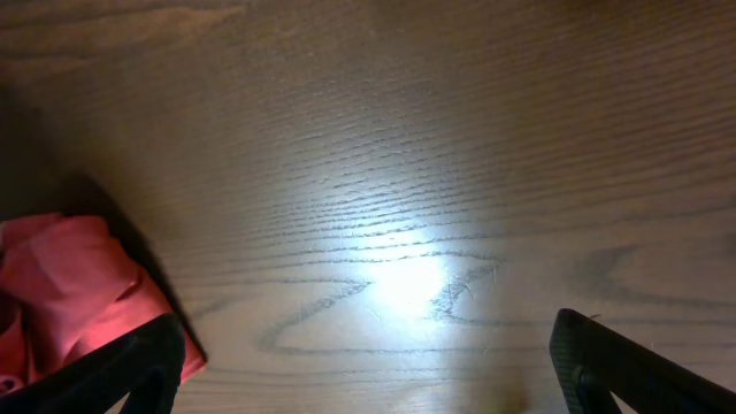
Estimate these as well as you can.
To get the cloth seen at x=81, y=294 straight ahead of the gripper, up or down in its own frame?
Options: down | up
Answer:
down
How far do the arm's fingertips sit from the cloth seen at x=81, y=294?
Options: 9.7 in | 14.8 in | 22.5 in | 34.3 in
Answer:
9.7 in
